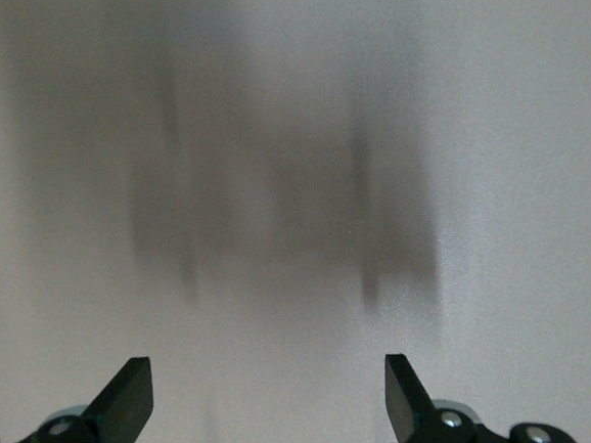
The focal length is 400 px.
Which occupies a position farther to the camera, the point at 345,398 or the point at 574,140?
the point at 345,398

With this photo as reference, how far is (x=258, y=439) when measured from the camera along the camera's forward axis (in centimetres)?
21.2

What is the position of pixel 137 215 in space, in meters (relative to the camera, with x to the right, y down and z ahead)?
(-0.082, -0.003, 0.205)

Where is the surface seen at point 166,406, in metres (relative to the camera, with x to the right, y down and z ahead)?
(-0.072, 0.102, 0.219)

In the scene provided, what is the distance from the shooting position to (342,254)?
192mm

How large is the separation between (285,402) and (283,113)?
147 millimetres

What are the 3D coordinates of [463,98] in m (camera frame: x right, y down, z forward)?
(0.074, -0.054, 0.172)

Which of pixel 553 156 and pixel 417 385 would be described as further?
pixel 553 156

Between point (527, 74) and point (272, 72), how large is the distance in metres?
0.11

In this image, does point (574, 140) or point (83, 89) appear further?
point (83, 89)

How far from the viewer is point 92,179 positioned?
0.21m

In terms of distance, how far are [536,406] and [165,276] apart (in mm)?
192

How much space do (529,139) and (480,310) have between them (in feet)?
0.26

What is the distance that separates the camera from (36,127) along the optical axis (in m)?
0.21

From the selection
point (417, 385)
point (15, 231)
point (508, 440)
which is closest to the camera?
point (508, 440)

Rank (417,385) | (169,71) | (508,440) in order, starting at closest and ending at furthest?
(508,440) → (417,385) → (169,71)

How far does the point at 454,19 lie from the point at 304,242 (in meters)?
0.12

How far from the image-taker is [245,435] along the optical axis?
0.700ft

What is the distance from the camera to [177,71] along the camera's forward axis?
0.635 ft

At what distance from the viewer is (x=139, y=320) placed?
213 mm

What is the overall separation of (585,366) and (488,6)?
0.544 feet

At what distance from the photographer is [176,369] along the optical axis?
0.21 metres

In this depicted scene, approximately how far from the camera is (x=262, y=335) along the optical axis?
203 mm
